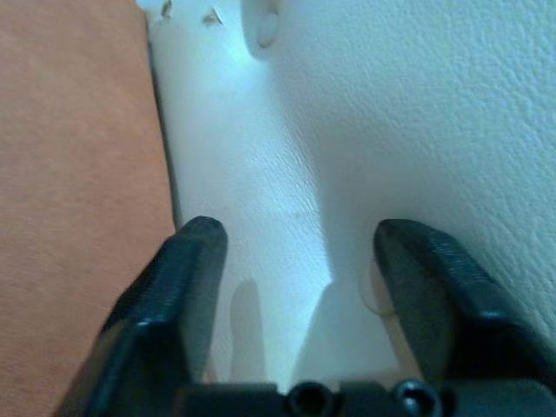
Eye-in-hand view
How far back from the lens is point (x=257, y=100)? 18.1 cm
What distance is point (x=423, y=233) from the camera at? 8.0 cm
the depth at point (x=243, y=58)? 20.4 cm
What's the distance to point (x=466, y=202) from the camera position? 8.4 cm
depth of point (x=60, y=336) 11.4 cm
